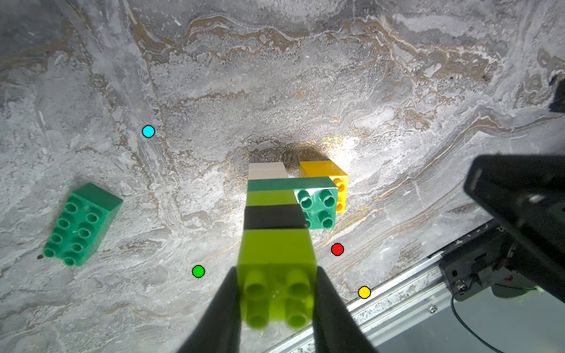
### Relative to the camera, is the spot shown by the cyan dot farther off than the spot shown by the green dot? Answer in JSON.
{"value": false}

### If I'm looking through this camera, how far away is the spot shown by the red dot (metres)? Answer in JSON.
{"value_m": 0.225}

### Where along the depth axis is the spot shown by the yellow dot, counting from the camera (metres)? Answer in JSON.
{"value_m": 0.251}

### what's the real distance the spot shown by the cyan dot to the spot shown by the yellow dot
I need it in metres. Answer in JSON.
{"value_m": 0.292}

